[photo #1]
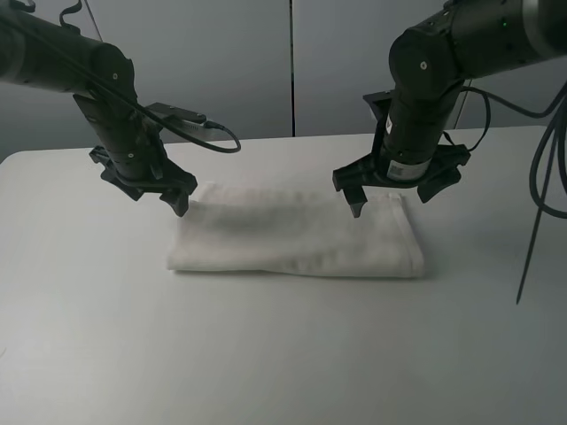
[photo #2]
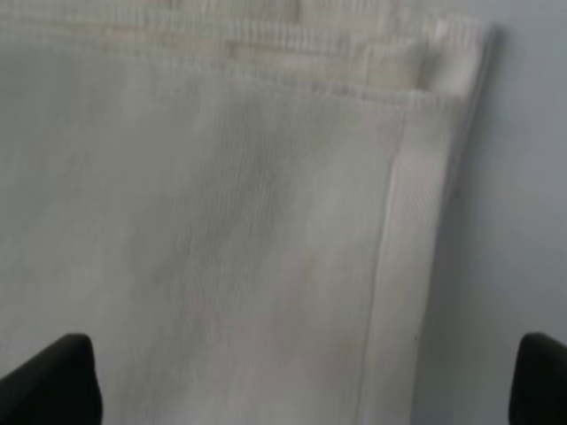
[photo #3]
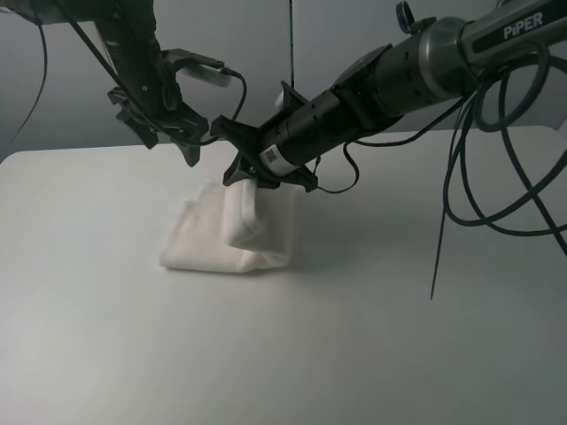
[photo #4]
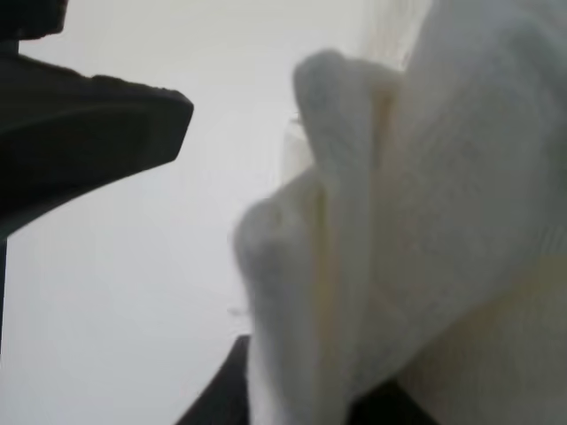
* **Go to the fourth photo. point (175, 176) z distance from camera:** 15 inches
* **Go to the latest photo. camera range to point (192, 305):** 14 inches
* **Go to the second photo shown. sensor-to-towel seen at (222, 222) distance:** 8 inches
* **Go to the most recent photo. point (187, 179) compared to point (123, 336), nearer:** Point (187, 179)
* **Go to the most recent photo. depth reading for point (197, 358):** 14 inches
